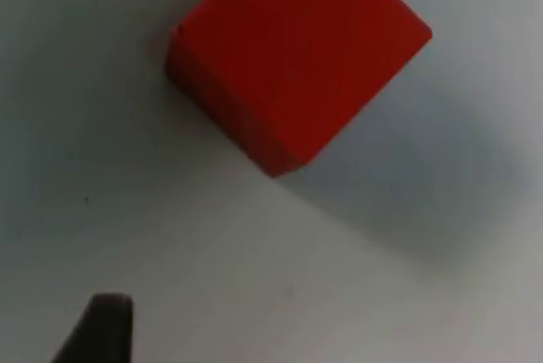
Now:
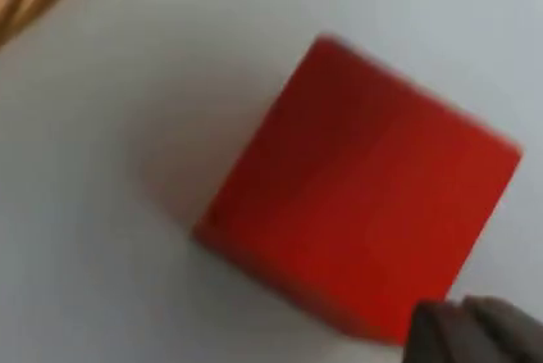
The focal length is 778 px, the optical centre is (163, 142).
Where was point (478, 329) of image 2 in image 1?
on the gripper
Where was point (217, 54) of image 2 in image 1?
out of view
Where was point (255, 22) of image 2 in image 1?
out of view
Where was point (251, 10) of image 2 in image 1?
out of view
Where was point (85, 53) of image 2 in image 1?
out of view
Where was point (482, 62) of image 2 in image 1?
out of view
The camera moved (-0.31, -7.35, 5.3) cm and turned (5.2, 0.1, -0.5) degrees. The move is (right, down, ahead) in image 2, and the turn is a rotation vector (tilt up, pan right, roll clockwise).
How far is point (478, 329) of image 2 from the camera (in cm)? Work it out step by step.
In image 1: it moves with the camera, so can't triangulate
Depth ≈ 10.6 cm
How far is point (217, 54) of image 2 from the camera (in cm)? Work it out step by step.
In image 1: out of view, so can't triangulate
Depth ≈ 21.7 cm
